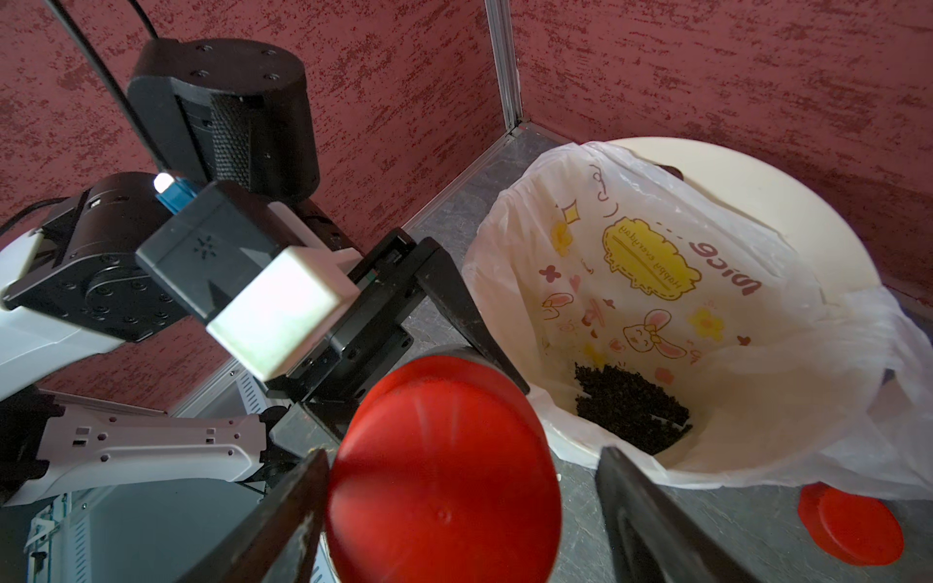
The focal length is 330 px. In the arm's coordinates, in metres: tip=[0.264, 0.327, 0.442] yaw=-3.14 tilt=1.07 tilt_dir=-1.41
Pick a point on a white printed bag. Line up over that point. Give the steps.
White printed bag: at (656, 282)
Spot straight below the gripper: (463, 472)
Offset right in the picture: about 0.150 m
Offset up in the picture: about 0.191 m
Picture right, in the arm's axes = (cos(yaw), sin(yaw)) = (cos(-3.14), sin(-3.14)) = (-1.000, -0.002)
Picture up, in the arm's axes = (-sin(yaw), cos(yaw)) = (0.002, -1.000)
Move = offset right * picture right + offset up * picture up = 0.150 * (-1.000, -0.002) + 0.191 * (0.002, -1.000) = (-0.150, -0.191) m
Goal = tip + move = (0.264, 0.327) + (-0.150, -0.191) = (0.114, 0.136) m
Distance to move = sqrt((-0.150)^2 + (-0.191)^2) = 0.243 m
Lined up before moving (within 0.02 m)? 0.243 >= 0.02, so no
